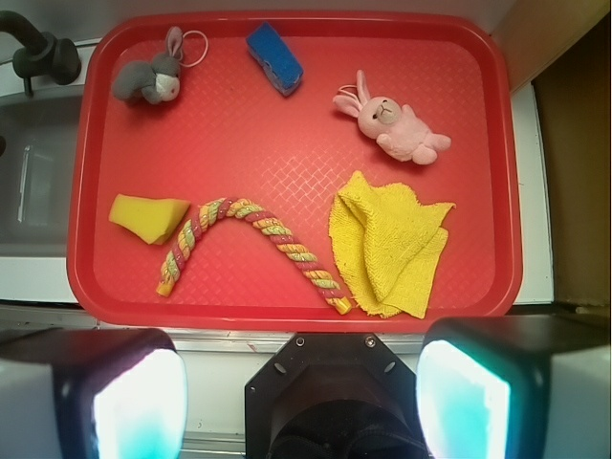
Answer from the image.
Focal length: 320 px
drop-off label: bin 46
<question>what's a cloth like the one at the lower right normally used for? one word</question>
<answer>cleaning</answer>
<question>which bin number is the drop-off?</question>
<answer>bin 46</answer>
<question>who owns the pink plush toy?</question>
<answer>Can't tell who owns it from a photo.</answer>
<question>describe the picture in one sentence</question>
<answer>A red tray seen from above holds two small plush toys, a blue object, a yellow piece that looks like foam, a twisted multicolored rope and a yellow cloth, with a sink to the left and gripper parts along the bottom.</answer>
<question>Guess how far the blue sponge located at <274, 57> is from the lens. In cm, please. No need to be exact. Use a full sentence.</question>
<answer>The distance from the camera to the blue sponge located at <274, 57> comes out to 29 centimetres.</answer>
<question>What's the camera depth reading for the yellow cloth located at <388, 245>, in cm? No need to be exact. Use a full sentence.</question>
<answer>The estimated depth of the yellow cloth located at <388, 245> from the camera is 28 centimetres.</answer>
